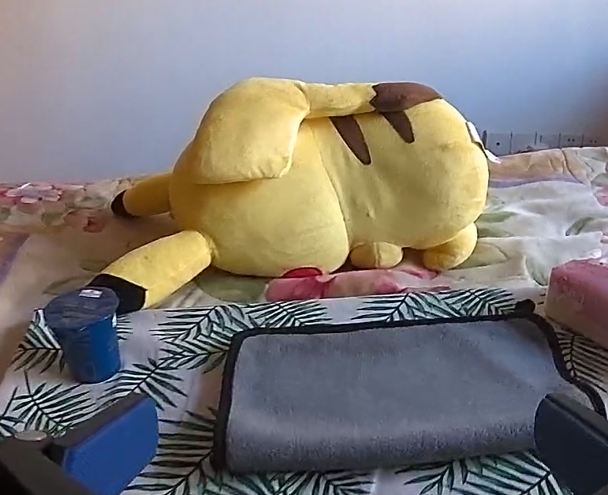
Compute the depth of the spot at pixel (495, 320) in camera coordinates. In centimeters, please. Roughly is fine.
54 cm
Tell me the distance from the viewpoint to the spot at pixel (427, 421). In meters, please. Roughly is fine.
0.41 m
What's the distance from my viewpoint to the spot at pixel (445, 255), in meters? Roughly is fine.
0.71 m
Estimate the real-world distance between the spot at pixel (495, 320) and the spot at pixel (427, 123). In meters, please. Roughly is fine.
0.26 m
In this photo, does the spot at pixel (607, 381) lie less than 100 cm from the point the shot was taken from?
yes
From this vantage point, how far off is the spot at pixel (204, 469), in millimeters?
397 mm
